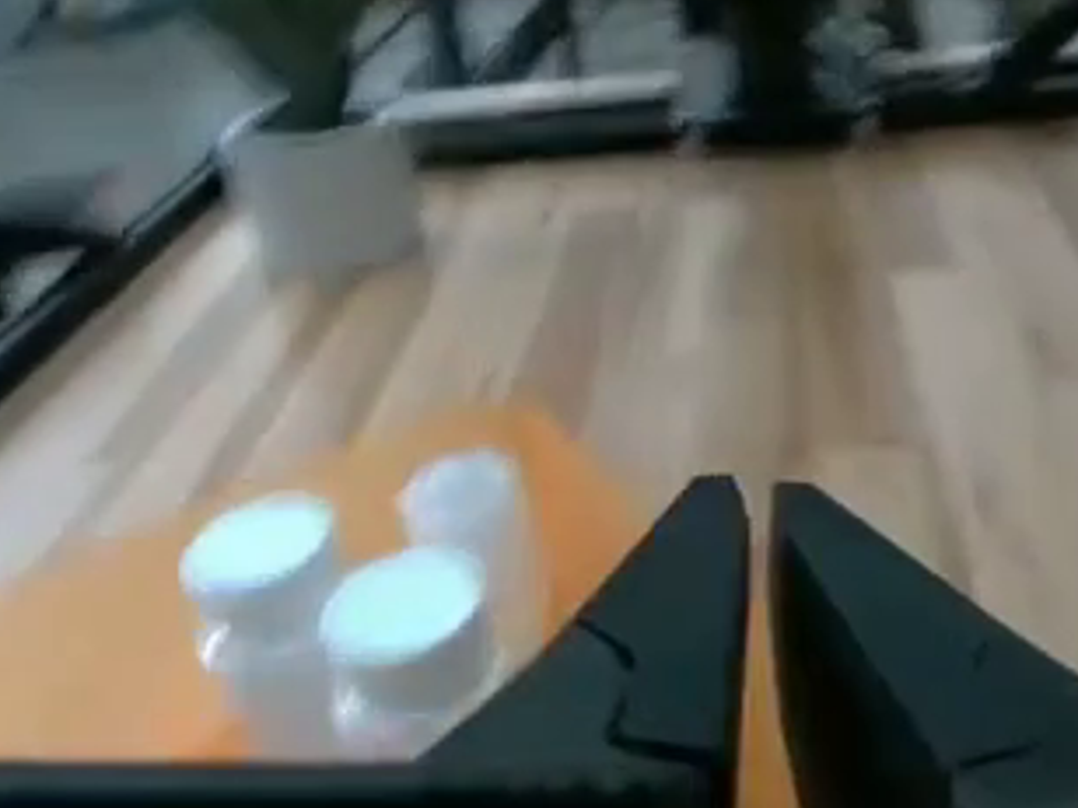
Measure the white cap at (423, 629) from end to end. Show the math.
True span: about 3.1 cm
Edges: (328, 653), (484, 614)
Span in the image = sqrt((484 - 328)^2 + (653 - 614)^2) = 161 px
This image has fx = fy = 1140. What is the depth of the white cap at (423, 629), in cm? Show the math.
Distance from the camera = focal length * true span / span in the image = 1140 * 3.1 / 161 = 22.0 cm
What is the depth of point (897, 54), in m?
0.700
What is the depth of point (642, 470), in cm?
40.0
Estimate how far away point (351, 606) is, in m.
0.235
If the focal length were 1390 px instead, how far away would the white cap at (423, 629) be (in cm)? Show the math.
Distance from the camera = focal length * true span / span in the image = 1390 * 3.1 / 161 = 26.8 cm
